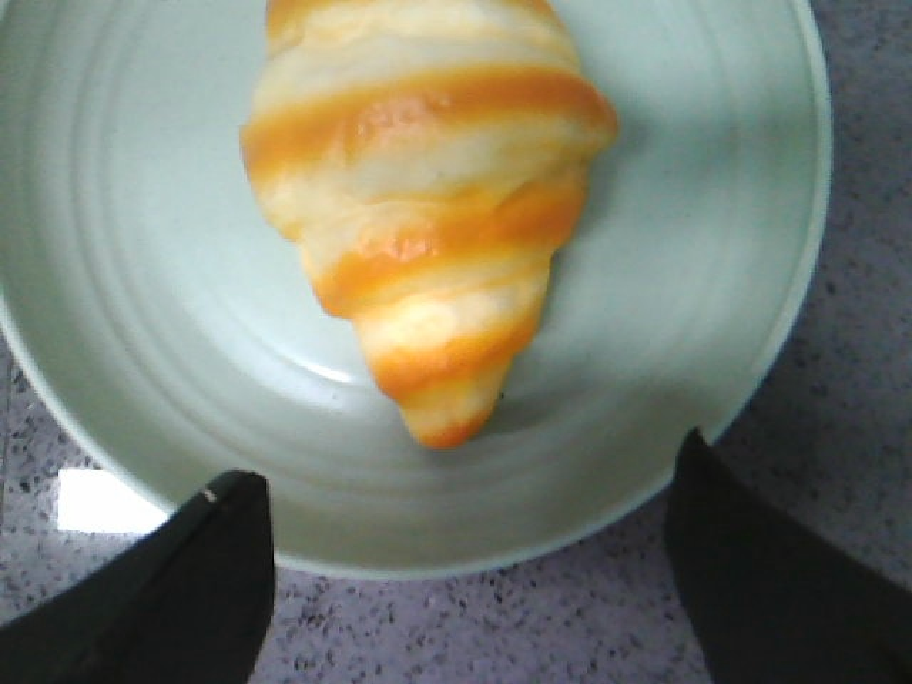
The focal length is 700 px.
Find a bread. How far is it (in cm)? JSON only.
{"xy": [422, 136], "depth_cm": 13.2}
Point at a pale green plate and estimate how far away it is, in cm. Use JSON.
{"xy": [166, 327], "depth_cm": 17.3}
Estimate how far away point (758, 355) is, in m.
0.15
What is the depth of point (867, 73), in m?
0.18
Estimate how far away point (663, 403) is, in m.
0.16
